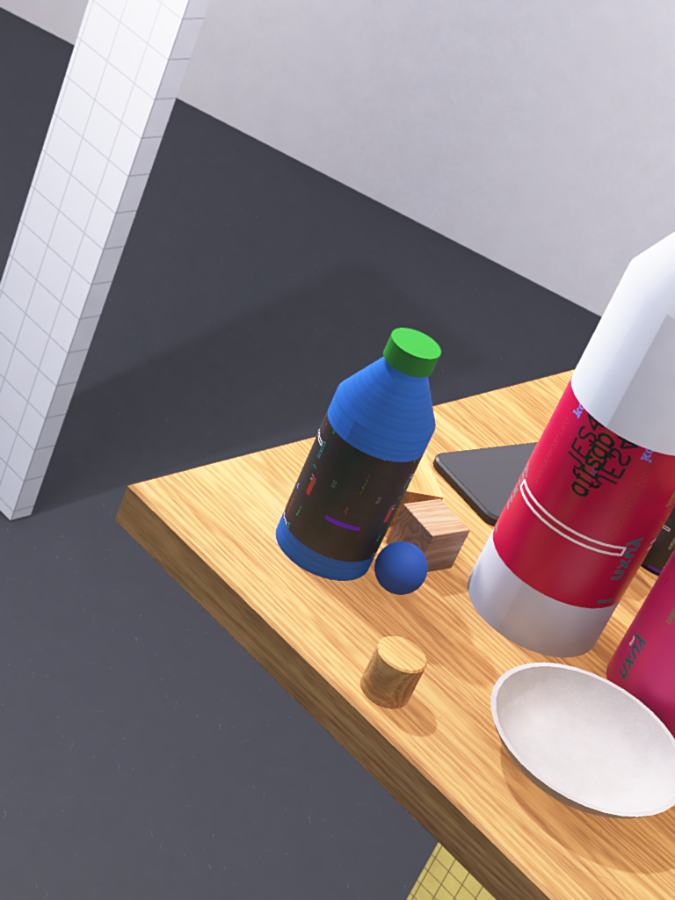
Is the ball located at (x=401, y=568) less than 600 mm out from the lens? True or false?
false

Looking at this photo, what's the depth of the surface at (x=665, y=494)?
~1073 mm

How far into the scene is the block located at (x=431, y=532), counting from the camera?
~1135 mm

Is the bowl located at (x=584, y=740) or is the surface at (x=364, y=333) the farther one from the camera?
the surface at (x=364, y=333)

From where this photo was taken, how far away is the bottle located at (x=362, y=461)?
~1068 mm

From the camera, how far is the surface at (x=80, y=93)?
~2363 mm

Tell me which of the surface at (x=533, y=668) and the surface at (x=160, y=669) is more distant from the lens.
the surface at (x=160, y=669)

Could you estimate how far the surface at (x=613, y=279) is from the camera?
~3848 mm

